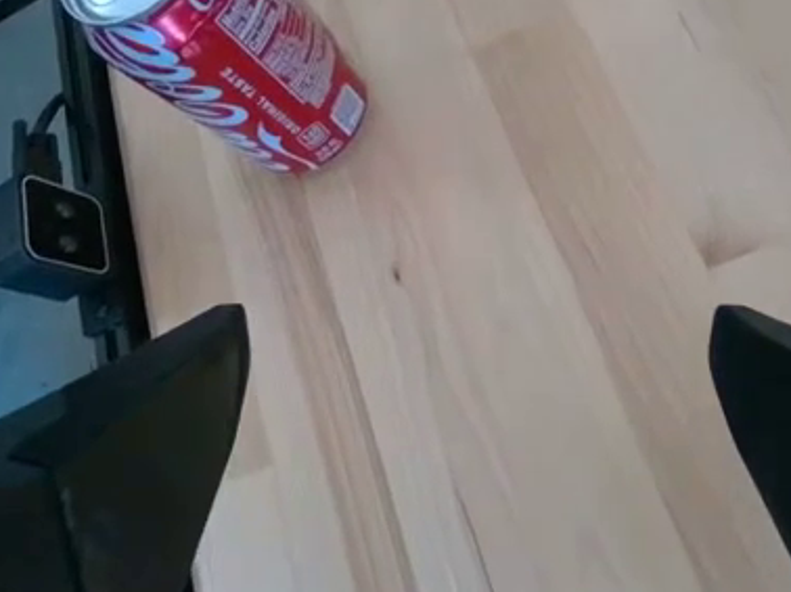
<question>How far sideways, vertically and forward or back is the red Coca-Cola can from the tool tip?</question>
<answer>84 millimeters to the left / 47 millimeters up / 124 millimeters forward.</answer>
